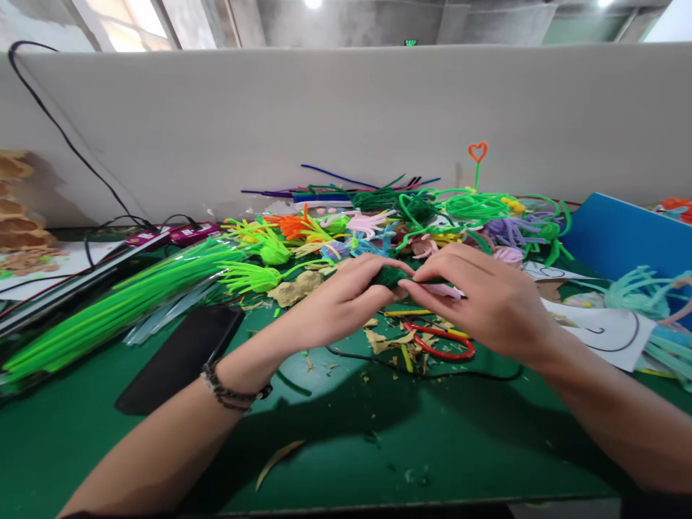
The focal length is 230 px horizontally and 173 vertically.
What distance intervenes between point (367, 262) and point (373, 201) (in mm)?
320

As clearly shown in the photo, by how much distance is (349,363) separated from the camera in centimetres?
28.8

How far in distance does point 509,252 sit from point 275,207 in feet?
1.68

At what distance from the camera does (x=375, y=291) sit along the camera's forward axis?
0.510 feet

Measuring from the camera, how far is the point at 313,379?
0.28 m

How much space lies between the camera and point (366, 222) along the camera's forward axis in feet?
1.41

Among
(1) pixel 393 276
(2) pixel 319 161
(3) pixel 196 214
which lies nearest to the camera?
(1) pixel 393 276

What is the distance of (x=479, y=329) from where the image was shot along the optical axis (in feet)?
0.47

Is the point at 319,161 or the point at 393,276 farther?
the point at 319,161

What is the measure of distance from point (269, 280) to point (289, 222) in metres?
0.15

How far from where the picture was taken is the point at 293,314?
0.16 meters

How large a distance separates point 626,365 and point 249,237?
0.62 meters

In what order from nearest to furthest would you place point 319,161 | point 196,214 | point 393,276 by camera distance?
point 393,276 → point 196,214 → point 319,161

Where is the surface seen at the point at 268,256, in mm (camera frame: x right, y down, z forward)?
(-146, -8, 436)

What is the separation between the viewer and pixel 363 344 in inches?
12.10

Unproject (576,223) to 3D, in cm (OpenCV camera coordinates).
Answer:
(47.8, -10.0, 46.2)

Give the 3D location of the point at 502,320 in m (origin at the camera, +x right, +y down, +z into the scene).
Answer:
(0.089, 0.046, 0.128)

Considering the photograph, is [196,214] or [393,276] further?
[196,214]

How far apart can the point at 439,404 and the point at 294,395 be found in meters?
0.16

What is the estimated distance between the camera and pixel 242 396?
0.16 metres

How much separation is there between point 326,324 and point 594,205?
1.982 ft

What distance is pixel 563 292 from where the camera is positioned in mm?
380
